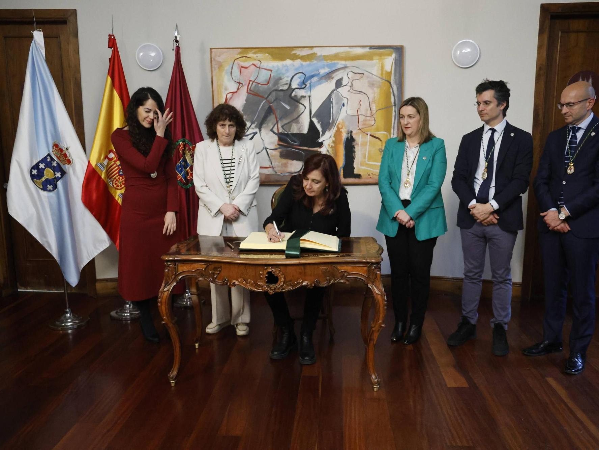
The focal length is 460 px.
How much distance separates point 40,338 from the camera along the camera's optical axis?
3.21 meters

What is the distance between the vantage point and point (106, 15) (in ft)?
12.5

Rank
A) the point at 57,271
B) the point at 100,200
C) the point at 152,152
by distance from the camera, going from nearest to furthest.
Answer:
the point at 152,152, the point at 100,200, the point at 57,271

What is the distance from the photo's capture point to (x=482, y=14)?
362cm

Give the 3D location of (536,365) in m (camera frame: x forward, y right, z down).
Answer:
(2.69, 1.40, 0.83)

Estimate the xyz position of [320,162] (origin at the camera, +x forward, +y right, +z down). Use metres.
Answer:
(2.59, 0.12, -0.35)

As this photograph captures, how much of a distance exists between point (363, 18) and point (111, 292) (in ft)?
10.4

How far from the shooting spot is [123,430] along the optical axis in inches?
84.5

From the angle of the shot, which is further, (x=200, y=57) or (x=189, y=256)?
(x=200, y=57)

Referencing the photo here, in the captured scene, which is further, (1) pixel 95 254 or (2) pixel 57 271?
(2) pixel 57 271

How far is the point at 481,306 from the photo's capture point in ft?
12.2

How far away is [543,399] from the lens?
2326 millimetres

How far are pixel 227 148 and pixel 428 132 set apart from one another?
131 cm

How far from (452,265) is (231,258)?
2431mm

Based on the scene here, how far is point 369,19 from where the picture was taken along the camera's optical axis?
146 inches

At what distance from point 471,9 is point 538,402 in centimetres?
291

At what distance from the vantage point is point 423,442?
6.58ft

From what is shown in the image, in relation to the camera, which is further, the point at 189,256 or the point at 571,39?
the point at 571,39

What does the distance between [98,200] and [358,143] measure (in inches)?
82.8

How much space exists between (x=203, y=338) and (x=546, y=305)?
2.22 metres

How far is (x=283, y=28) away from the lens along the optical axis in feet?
12.4

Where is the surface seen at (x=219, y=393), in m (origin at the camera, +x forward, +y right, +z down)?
(2.46, -0.42, 0.89)

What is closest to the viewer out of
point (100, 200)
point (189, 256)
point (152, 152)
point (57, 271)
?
point (189, 256)
